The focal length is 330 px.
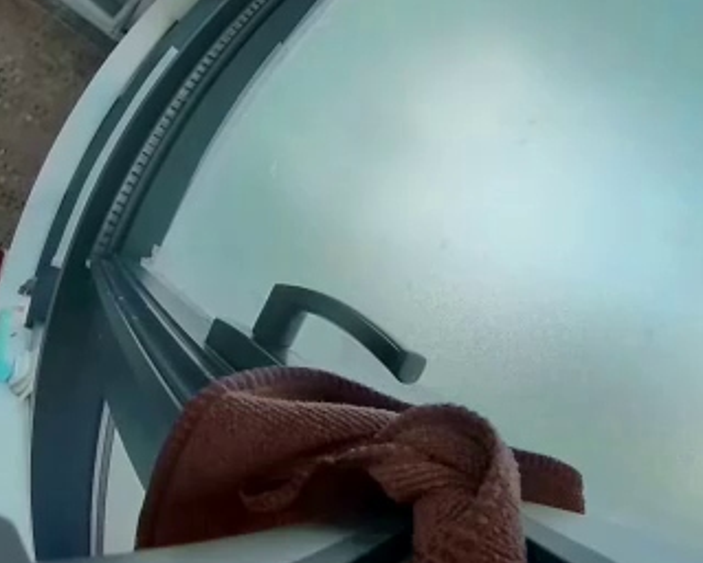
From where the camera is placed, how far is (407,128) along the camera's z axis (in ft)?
0.84

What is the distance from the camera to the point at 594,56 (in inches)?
7.07

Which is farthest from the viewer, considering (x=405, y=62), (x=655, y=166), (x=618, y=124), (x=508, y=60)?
(x=405, y=62)

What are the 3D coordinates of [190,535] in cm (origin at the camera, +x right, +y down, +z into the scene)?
(-5.6, 7.4, 8.8)

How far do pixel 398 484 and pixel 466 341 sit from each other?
10.7 centimetres

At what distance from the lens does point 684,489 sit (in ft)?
0.24

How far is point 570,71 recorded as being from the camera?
0.613 feet

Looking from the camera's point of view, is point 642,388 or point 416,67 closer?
point 642,388

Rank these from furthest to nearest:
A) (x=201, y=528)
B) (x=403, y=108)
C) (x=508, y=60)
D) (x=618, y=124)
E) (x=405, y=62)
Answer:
1. (x=405, y=62)
2. (x=403, y=108)
3. (x=508, y=60)
4. (x=618, y=124)
5. (x=201, y=528)

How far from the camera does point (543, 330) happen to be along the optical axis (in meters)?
0.14

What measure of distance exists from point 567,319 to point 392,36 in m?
0.36

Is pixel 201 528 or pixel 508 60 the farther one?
pixel 508 60

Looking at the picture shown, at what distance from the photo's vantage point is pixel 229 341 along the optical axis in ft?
0.74

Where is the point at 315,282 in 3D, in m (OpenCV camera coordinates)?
(-0.026, 0.001, 0.250)

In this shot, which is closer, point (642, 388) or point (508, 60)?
point (642, 388)

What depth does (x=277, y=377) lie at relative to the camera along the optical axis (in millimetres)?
111

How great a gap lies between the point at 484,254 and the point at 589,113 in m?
0.12

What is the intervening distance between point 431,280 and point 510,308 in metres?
0.05

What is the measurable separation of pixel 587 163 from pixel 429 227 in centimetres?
10.3

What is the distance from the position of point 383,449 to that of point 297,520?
0.04 meters

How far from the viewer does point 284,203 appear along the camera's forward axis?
317 mm

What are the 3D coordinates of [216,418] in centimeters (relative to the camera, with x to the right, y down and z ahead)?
(-4.0, 3.7, 9.3)

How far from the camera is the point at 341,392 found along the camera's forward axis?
0.11 m
